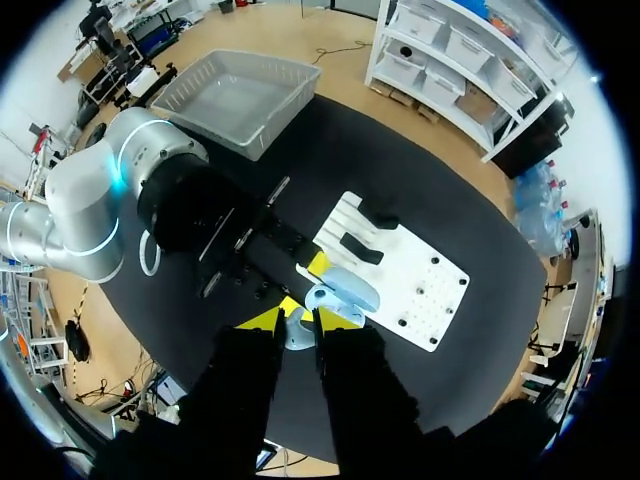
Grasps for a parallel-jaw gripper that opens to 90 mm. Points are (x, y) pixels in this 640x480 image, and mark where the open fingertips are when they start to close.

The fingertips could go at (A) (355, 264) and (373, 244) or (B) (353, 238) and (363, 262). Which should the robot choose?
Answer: A

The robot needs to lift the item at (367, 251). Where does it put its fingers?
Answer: [[351, 261], [365, 239]]

